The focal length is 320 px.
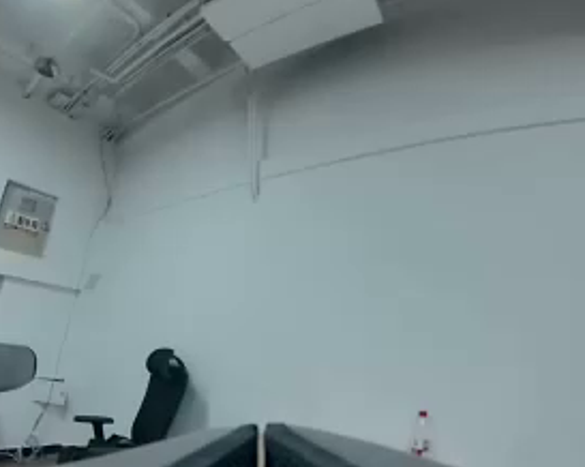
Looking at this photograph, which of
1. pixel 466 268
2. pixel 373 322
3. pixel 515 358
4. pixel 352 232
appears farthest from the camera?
pixel 352 232

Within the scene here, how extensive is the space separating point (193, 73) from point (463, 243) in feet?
7.075

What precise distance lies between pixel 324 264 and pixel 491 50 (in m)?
1.394

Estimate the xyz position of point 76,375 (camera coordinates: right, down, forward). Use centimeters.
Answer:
(-178.9, 116.4, 218.1)

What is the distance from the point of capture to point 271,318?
153.4 cm

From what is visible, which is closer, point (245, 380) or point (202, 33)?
point (245, 380)

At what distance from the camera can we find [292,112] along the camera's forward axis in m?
1.926

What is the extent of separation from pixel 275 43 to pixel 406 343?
169.9 cm

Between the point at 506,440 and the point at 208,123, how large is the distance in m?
2.453

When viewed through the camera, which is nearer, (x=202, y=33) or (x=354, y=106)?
(x=354, y=106)

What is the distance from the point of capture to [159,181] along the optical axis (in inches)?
92.09

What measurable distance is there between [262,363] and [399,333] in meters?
0.664

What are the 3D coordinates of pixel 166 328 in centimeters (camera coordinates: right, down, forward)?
(-78.0, 58.6, 184.6)

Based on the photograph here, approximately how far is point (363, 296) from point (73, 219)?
7.944 feet

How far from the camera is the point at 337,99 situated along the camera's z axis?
1.792m

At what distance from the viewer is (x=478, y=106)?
4.529 ft

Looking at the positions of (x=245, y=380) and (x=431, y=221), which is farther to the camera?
(x=245, y=380)

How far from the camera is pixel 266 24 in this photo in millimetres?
1614

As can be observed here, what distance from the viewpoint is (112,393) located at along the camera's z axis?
6.268ft

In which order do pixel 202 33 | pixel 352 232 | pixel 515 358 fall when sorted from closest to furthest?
pixel 515 358 → pixel 352 232 → pixel 202 33

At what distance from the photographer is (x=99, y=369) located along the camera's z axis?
80.83 inches

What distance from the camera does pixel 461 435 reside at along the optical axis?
39.20 inches

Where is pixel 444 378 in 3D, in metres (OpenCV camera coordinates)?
(0.586, 0.537, 1.103)
